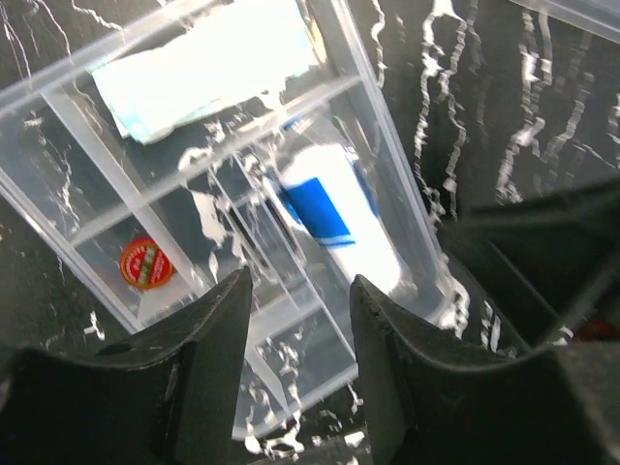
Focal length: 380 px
### How far is the spot at pixel (182,347) from where the picture was taken? [meters] No need to be exact.
approx. 0.08 m

### how far away is the spot at pixel (579,256) from the camera in this shot
[meters] No need to be exact.
approx. 0.15 m

### Need depth of the spot at pixel (15,69) from the camera. [meters] No need to be exact.
approx. 0.15 m

